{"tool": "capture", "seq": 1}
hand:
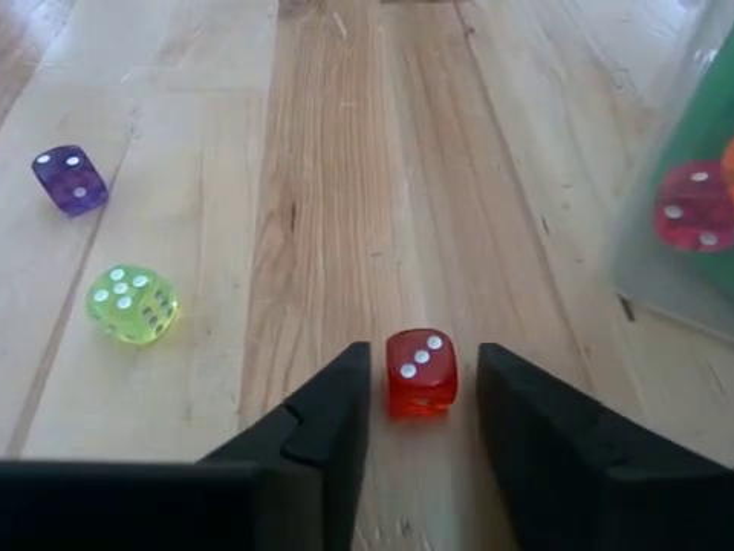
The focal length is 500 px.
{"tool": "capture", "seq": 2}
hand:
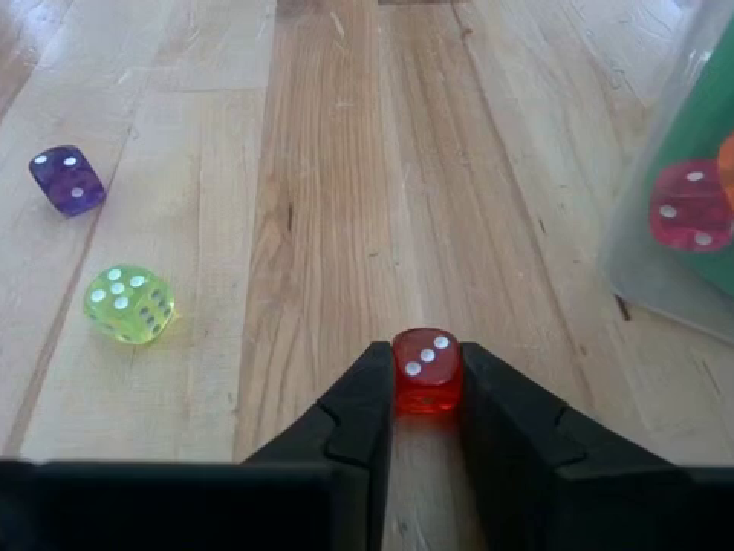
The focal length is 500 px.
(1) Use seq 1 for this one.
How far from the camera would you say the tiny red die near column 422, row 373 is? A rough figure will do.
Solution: 10 centimetres
